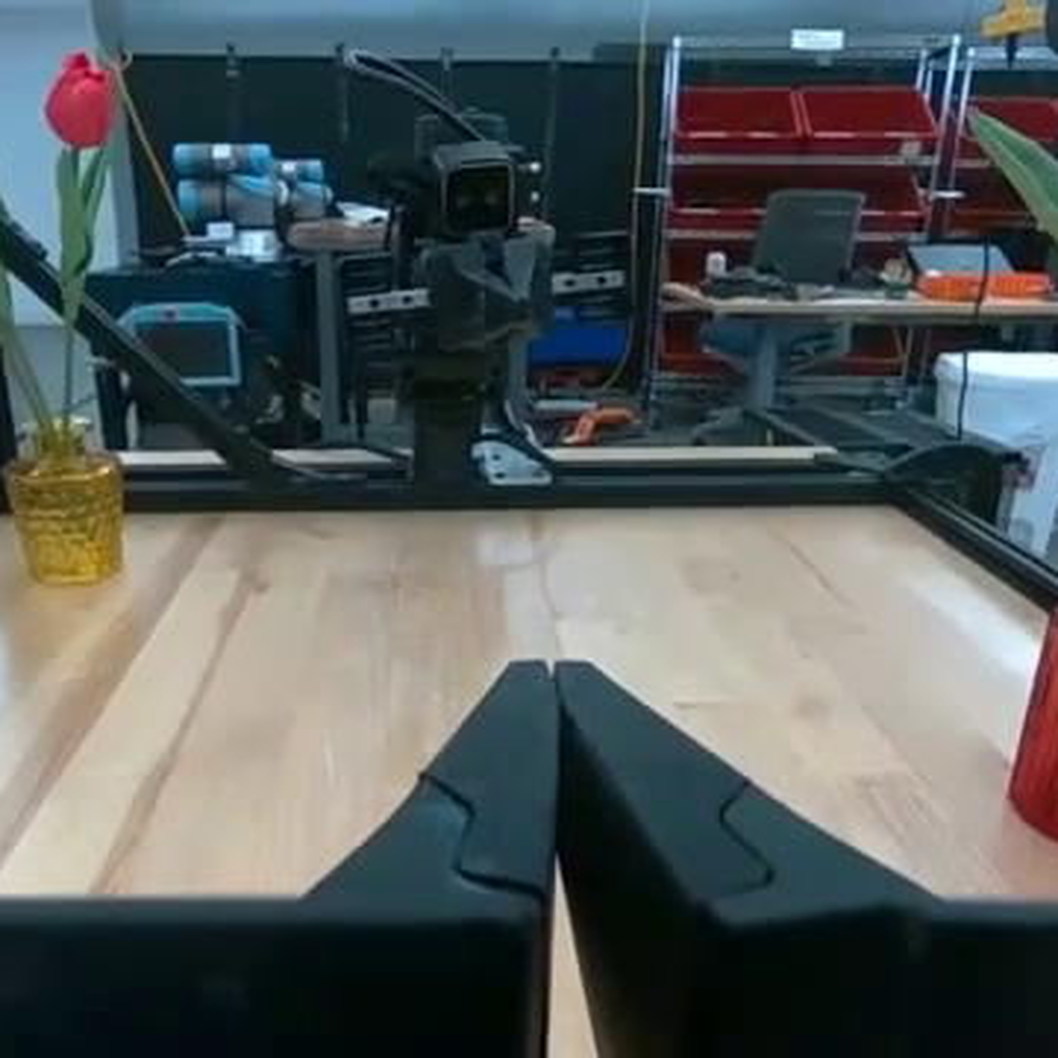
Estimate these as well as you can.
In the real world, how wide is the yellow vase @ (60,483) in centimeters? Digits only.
6.7
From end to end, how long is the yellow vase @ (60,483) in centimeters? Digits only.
10.1
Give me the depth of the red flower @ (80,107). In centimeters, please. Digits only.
46.4
